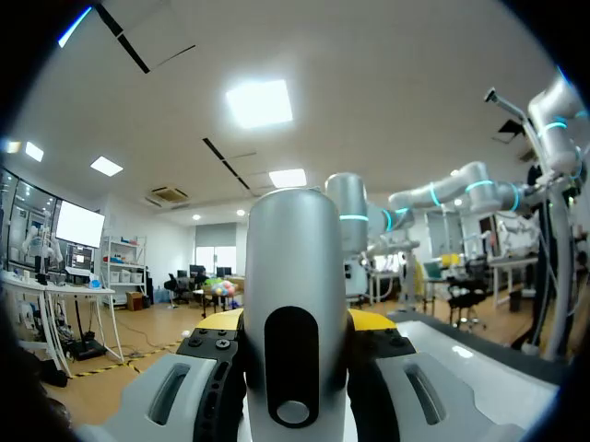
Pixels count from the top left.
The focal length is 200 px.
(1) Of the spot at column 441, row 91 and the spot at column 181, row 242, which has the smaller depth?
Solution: the spot at column 441, row 91
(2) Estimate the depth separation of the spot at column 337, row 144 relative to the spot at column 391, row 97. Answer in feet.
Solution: roughly 3.0 feet
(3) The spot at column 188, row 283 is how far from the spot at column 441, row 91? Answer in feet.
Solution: roughly 20.9 feet
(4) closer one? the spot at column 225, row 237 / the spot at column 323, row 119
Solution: the spot at column 323, row 119
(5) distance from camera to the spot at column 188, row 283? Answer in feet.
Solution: roughly 14.9 feet
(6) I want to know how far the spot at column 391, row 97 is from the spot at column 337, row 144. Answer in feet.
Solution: roughly 3.5 feet
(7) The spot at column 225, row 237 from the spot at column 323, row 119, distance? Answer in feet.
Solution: roughly 14.5 feet
